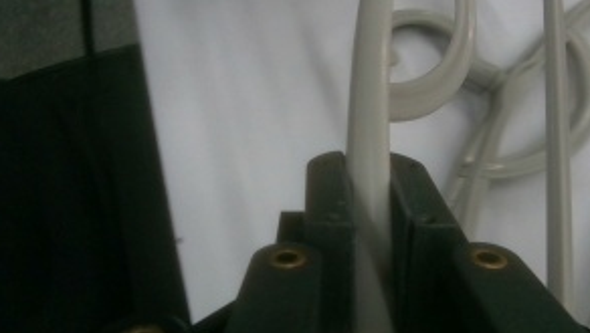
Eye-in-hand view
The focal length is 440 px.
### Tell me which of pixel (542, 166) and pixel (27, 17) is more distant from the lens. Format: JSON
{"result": "pixel (27, 17)"}

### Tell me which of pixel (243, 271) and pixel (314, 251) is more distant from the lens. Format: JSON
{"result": "pixel (243, 271)"}

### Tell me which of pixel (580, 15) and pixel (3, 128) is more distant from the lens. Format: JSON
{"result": "pixel (3, 128)"}

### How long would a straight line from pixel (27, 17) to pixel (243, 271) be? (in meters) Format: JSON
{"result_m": 1.246}

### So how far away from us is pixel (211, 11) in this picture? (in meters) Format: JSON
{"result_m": 0.294}

